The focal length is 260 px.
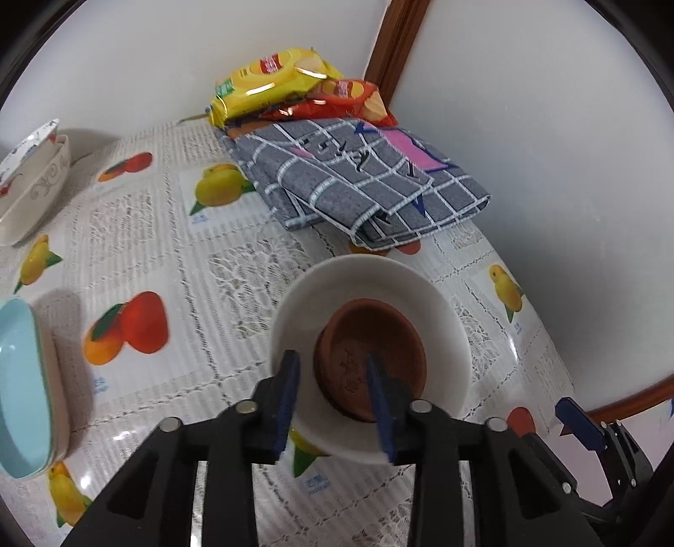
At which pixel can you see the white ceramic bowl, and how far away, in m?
[447, 320], 0.159 m

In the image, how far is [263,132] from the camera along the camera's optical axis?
0.23 metres

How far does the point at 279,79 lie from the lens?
0.25 metres

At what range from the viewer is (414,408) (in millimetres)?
76

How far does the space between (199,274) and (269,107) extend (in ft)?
0.89

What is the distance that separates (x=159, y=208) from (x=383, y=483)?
31.5 cm

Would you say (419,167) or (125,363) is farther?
(419,167)

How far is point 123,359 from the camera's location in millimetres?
141

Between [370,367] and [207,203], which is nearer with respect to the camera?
[370,367]

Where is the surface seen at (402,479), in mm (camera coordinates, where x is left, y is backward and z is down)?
(-51, -149, 137)

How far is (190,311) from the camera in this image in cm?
17.4

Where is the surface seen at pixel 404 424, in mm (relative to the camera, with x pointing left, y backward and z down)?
(-23, -72, 41)

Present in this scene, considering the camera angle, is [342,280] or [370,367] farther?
[342,280]

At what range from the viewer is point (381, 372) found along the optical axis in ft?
0.33

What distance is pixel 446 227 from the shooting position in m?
0.28

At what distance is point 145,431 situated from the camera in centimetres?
12.4

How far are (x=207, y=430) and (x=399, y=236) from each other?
0.731 ft

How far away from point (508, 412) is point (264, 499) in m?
0.22
